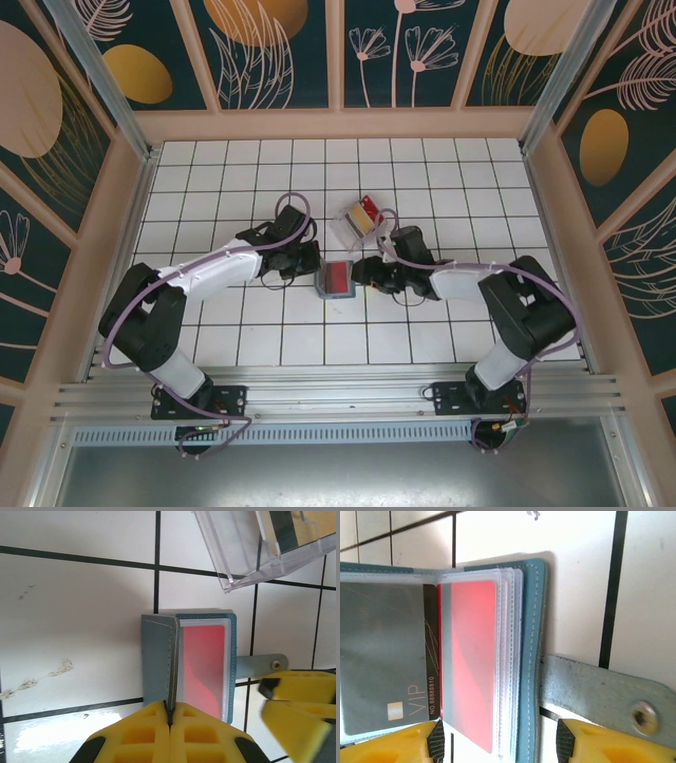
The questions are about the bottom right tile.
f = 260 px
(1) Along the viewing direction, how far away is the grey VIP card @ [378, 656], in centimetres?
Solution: around 14.2 cm
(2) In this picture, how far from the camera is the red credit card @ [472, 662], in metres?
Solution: around 0.133 m
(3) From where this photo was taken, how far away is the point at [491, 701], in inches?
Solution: around 5.0 in
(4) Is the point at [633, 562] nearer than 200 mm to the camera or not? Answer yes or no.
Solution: yes
